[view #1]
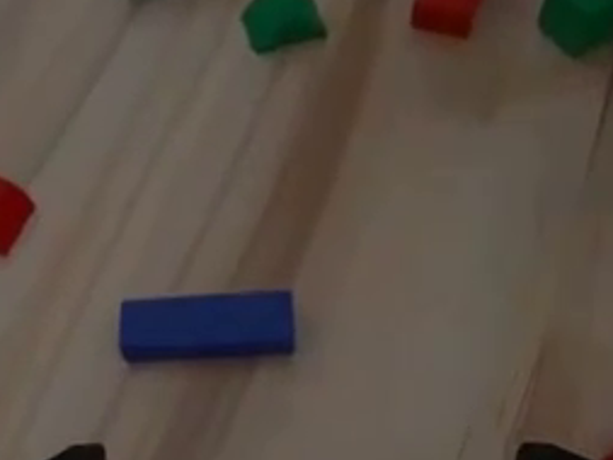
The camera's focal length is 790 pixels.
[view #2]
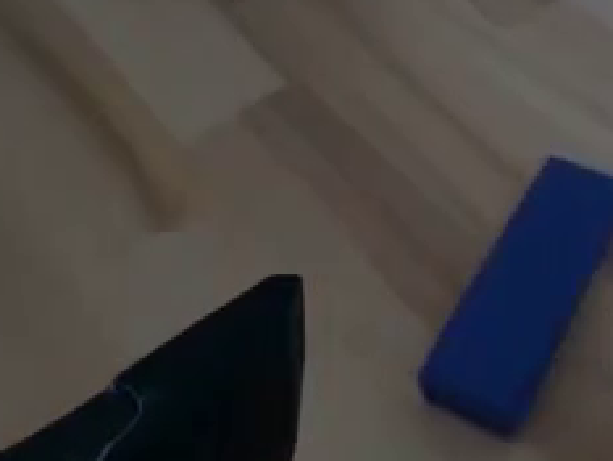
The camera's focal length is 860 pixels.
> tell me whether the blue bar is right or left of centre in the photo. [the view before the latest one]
left
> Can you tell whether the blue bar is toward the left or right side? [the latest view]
right
